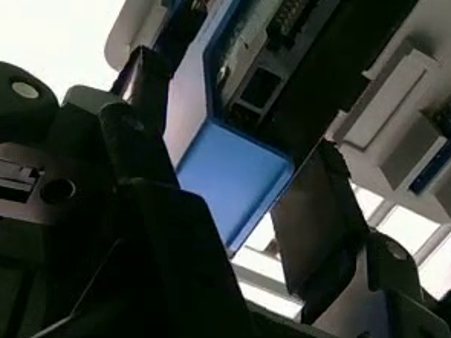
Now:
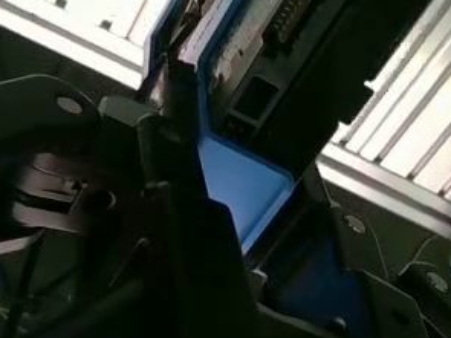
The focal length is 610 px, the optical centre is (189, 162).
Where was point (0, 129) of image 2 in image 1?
on the gripper
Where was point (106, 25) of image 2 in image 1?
hidden
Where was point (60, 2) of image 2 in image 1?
hidden
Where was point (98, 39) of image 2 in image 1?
hidden
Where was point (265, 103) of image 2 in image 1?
moved
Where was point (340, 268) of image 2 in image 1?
on the gripper
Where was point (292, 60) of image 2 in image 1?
moved
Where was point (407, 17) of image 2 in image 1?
on the gripper
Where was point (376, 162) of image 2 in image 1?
out of view
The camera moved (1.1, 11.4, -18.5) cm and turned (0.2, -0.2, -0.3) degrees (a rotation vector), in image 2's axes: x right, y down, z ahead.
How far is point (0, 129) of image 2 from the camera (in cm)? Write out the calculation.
Same point in image 1: it moves with the camera, so can't triangulate
Estimated depth ≈ 9.4 cm
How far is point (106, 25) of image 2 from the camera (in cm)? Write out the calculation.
Same point in image 1: hidden, so can't triangulate
Estimated depth ≈ 49.7 cm
